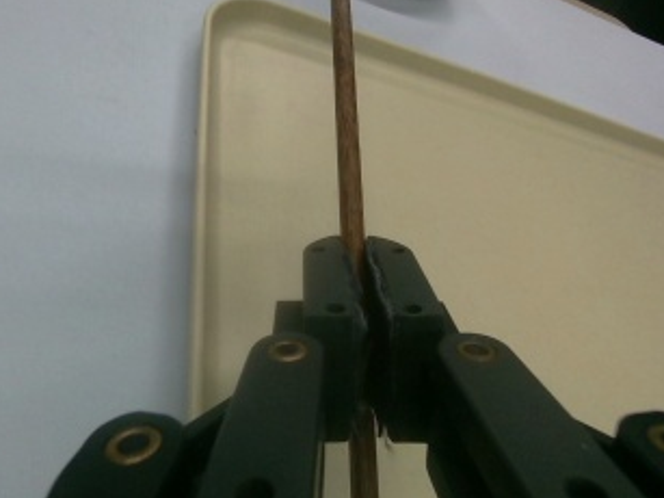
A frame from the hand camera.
[request] Say which is nearer to the lens: the spot at 595,317 or the spot at 197,336.
[reply] spot at 197,336
[request] If you measured straight from the spot at 660,280 to the chopstick at 347,118 with a ruler, what would you get, in cm?
[reply] 23.0
[request] camera to the spot at 660,280 distance pls
Report lengths in cm.
[reply] 26.6
[request] distance the spot at 197,336 and the spot at 563,412
Report lengths in cm.
[reply] 9.4
